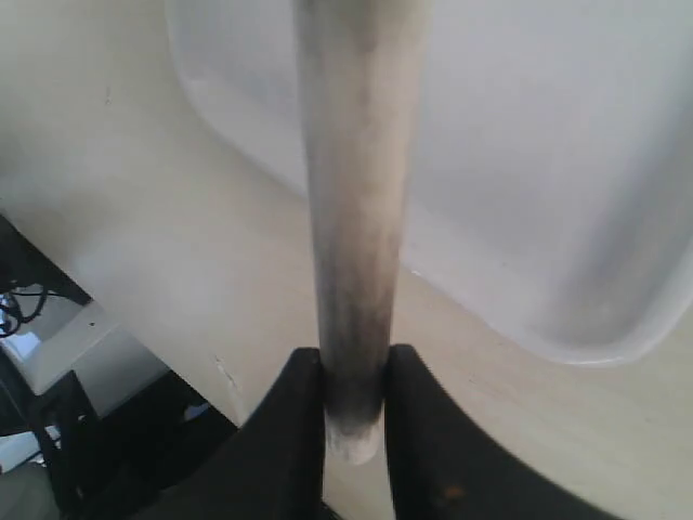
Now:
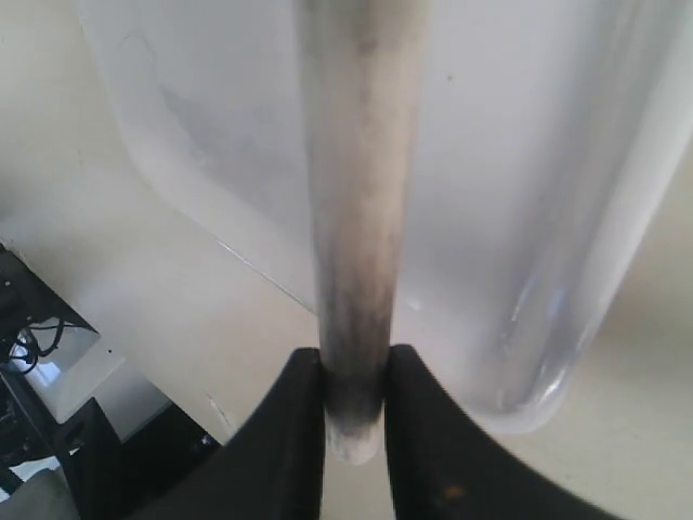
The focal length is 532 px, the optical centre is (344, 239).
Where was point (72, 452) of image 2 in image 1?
[47, 428]
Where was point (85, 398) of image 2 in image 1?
[64, 370]
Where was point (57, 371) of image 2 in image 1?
[36, 341]
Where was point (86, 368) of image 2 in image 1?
[66, 341]
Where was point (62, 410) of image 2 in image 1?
[40, 381]
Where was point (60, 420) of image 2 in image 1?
[37, 392]
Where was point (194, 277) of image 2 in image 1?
[223, 228]
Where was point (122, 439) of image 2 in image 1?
[101, 414]
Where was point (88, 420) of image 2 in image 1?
[65, 395]
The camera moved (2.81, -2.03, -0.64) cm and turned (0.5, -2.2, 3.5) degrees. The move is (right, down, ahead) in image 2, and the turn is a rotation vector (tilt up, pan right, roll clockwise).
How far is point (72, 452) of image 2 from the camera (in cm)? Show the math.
Same point in image 1: (47, 428)
Lens distortion: small
Corrected for the turn = (47, 428) rotated by (-0.5, 2.2, -3.5) degrees = (84, 446)
Shift in x = 84 - 72 = 12 px
Pixels from centre = 84 - 344 = -260 px
Depth = (focal length × move right - pixels from centre × move ahead) / shift = (532 × 2.81 - (-260) × (-0.64)) / 12 = (1494.92 - 166.4) / 12 = 1328.52 / 12 = 110.7 cm
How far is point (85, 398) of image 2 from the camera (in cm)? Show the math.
Same point in image 1: (64, 370)
Lens distortion: small
Corrected for the turn = (64, 370) rotated by (-0.5, 2.2, -3.5) degrees = (97, 388)
Shift in x = 97 - 85 = 12 px
Pixels from centre = 97 - 344 = -247 px
Depth = (focal length × move right - pixels from centre × move ahead) / shift = (532 × 2.81 - (-247) × (-0.64)) / 12 = (1494.92 - 158.08) / 12 = 1336.84 / 12 = 111.4 cm
